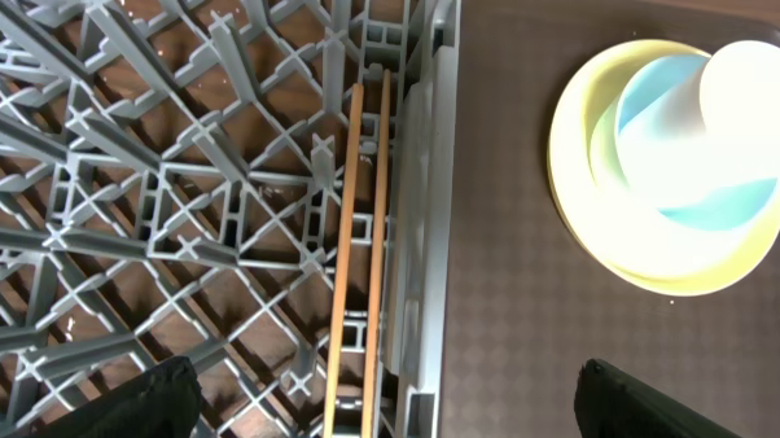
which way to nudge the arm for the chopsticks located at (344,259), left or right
I'd say left.
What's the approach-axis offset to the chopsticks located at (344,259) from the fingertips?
The chopsticks located at (344,259): 15.5 cm.
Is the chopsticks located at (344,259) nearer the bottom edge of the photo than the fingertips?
No.
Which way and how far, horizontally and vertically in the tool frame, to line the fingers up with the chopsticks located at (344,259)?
You'd move 2.4 cm left and 5.6 cm down.
